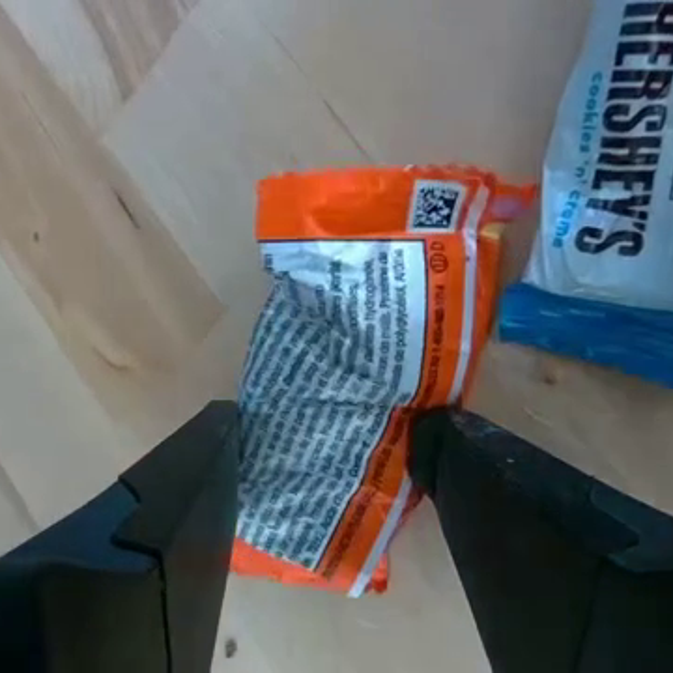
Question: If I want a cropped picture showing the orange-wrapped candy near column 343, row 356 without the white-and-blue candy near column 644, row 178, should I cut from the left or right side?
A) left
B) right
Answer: B

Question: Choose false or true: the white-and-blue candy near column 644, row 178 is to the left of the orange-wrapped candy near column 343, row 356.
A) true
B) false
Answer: B

